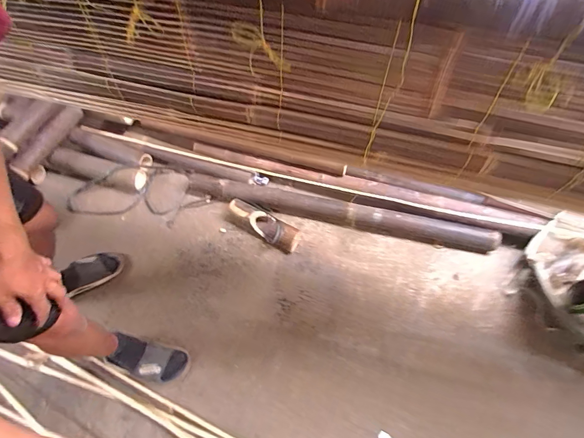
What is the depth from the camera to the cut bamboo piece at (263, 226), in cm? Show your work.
Opposite edges: (227, 205), (298, 244)
Actual size across the view ≈ 29.1 cm
Apparent size = sqrt((298 - 227)^2 + (244 - 205)^2) = 81 px
Focal length ≈ 350 px
Depth = focal length * actual size / apparent size = 350 * 29.1 / 81 = 125.7 cm
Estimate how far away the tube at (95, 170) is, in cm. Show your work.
Opposite edges: (48, 157), (145, 184)
Actual size across the view ≈ 39.2 cm
Apparent size = sqrt((145 - 48)^2 + (184 - 157)^2) = 101 px
Depth = focal length * actual size / apparent size = 350 * 39.2 / 101 = 135.8 cm
